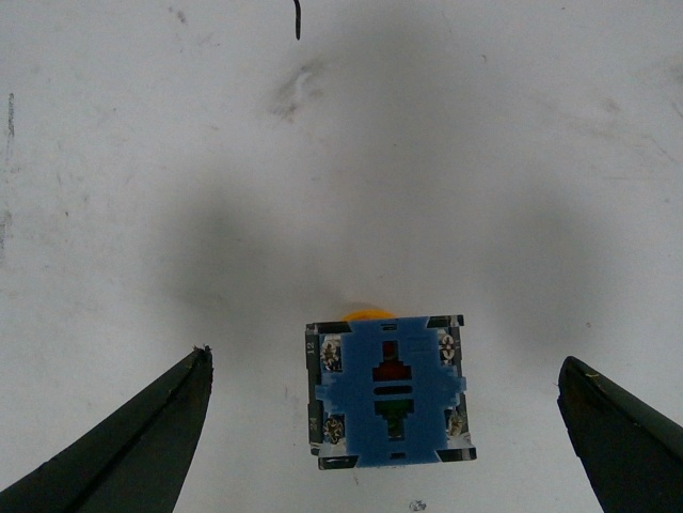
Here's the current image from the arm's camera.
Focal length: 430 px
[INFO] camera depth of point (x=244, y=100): 17.7 centimeters
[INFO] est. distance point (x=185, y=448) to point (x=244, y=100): 13.9 centimeters
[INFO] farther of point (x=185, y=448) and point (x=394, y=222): Point (x=394, y=222)
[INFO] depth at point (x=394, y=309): 16.5 centimeters
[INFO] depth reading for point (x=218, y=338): 16.2 centimeters
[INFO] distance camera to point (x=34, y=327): 16.3 centimeters
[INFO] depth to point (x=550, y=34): 18.3 centimeters
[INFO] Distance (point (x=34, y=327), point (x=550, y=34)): 24.4 centimeters
